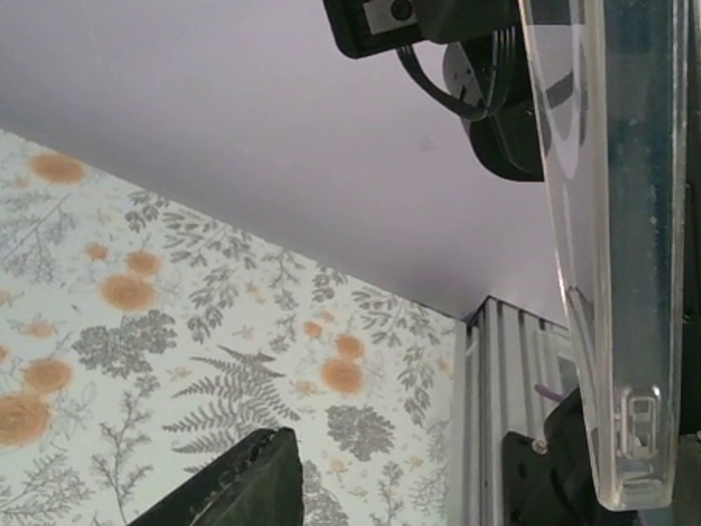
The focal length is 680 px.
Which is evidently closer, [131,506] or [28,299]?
[131,506]

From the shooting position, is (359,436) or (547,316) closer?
(359,436)

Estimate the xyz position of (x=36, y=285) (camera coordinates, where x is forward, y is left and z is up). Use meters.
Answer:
(0.585, 0.243, -0.016)

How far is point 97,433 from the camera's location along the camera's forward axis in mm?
505

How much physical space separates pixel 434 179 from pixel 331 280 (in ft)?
0.52

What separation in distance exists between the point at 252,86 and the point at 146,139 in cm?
13.4

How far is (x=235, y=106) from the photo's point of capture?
73.0 centimetres

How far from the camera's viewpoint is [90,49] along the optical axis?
0.72 m

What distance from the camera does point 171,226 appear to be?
2.304 ft

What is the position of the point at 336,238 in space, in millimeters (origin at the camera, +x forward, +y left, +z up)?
(797, 13, 29)

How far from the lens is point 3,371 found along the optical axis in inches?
20.33

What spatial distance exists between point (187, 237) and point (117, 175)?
151 millimetres

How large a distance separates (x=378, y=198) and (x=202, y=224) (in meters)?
0.19

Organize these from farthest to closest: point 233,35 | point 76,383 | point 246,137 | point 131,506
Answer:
point 246,137, point 233,35, point 76,383, point 131,506

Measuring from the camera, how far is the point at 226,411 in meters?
0.56

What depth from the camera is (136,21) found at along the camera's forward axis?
0.70 m

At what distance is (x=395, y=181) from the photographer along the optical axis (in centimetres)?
75.0

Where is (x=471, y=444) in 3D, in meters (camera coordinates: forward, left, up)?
(0.623, -0.114, -0.167)

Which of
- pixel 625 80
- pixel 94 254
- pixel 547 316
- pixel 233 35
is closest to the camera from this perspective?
pixel 625 80

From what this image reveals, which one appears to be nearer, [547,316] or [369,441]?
[369,441]

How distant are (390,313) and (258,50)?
301 mm

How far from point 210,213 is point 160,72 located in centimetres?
16.4

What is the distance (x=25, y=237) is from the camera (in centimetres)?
61.9
